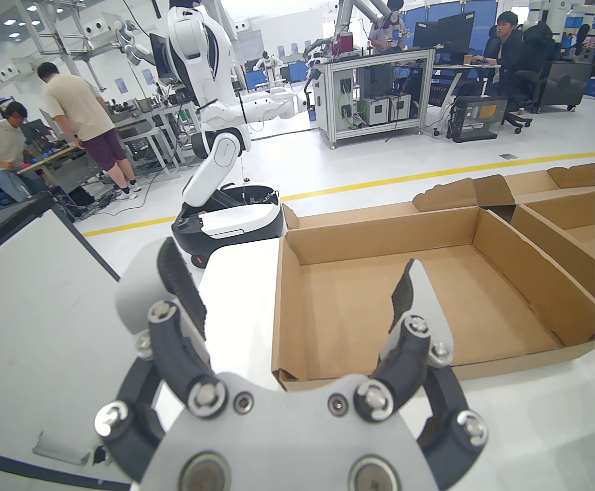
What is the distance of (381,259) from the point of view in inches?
14.52

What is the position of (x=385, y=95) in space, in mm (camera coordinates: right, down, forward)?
(1239, -2005, 2803)

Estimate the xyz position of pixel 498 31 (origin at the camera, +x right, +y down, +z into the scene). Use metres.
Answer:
(2.257, -2.360, 2.043)

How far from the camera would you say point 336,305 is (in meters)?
0.32

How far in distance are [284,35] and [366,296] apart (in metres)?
5.80

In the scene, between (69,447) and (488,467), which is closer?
(488,467)

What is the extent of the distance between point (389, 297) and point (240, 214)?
1174mm

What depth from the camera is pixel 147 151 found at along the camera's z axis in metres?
3.49

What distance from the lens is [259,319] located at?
13.16 inches

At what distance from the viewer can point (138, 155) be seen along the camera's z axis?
3616 mm

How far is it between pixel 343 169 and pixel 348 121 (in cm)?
91.1

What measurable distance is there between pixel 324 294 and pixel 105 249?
8.156 ft

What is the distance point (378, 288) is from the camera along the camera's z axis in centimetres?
32.6

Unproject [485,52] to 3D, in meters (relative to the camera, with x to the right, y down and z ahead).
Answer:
(2.294, -2.308, 2.304)

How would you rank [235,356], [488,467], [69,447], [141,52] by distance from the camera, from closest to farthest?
[488,467] → [235,356] → [69,447] → [141,52]

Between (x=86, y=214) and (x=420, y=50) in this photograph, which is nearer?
(x=420, y=50)

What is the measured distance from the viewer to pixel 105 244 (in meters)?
2.10

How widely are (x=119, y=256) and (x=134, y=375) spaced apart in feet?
7.68

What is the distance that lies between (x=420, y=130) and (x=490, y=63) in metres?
0.96

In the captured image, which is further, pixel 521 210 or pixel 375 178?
pixel 375 178

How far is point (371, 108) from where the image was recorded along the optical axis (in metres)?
2.64

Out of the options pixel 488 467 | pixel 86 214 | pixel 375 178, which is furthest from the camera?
pixel 86 214

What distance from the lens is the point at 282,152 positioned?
9.965 feet
